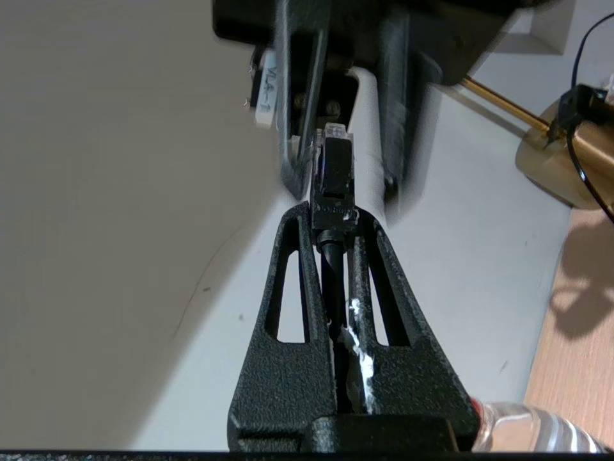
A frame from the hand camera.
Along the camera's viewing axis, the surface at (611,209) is 538 mm out.
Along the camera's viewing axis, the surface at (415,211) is 517 mm out.
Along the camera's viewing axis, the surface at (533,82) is 650 mm out.
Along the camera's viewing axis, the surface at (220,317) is 416 mm out.
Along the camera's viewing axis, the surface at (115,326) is 383 mm out.
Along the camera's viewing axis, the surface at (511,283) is 505 mm out.
